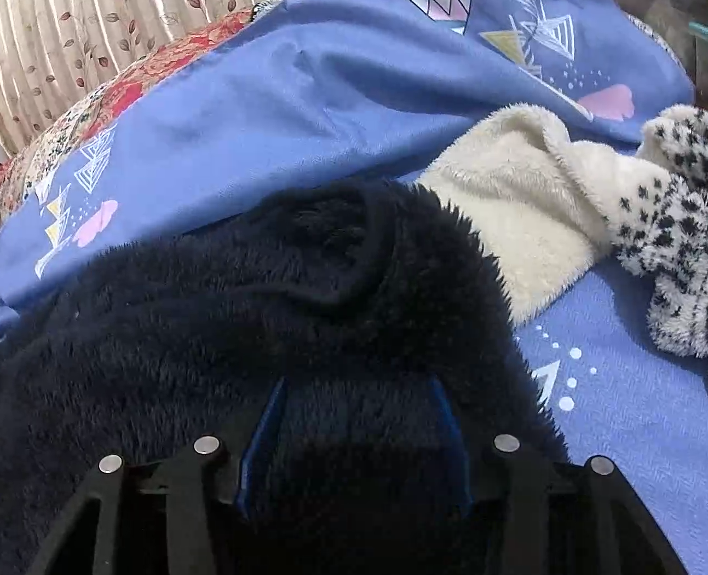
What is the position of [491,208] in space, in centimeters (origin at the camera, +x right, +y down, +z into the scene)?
(8.1, -4.7, 18.4)

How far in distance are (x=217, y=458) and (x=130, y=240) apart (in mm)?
272

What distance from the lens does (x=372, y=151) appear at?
0.25 m

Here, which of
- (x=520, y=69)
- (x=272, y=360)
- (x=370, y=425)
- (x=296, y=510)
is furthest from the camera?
(x=520, y=69)

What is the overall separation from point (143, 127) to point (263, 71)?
155 millimetres

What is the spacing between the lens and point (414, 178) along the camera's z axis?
0.826 feet

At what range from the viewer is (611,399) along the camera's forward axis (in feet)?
0.35

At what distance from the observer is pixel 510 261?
162mm

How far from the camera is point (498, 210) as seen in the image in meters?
0.18

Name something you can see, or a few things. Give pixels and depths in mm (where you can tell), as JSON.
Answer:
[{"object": "striped curtain", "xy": [137, 9]}, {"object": "cream fleece", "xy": [515, 200], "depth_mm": 183}]

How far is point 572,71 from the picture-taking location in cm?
22.5

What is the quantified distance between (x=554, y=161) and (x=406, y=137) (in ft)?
0.40

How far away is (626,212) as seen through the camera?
4.75 inches

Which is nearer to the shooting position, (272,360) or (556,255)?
(272,360)

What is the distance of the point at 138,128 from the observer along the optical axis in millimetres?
291

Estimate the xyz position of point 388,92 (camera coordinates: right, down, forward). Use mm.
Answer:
(28, -160, 241)

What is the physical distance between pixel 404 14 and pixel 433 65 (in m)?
0.07
